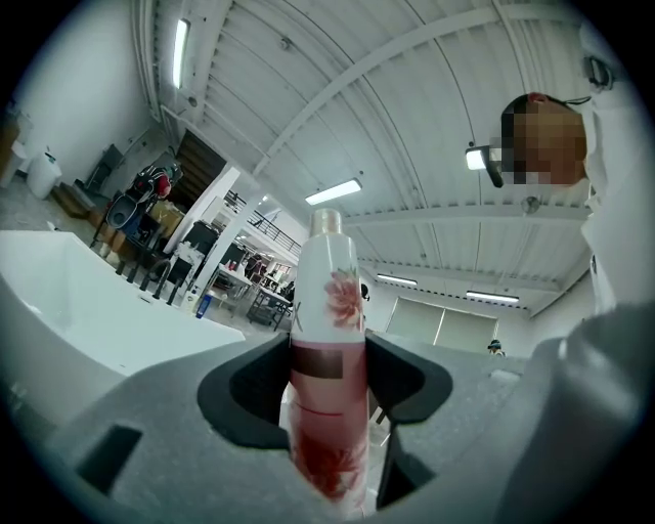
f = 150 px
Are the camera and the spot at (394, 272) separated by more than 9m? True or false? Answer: false
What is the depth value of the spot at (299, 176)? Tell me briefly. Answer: Somewhere near 2.75m.
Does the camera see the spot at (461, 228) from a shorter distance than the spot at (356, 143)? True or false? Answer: false
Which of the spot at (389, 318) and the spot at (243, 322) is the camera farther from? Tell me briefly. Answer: The spot at (389, 318).
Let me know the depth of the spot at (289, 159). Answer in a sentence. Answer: Its depth is about 2.43m.
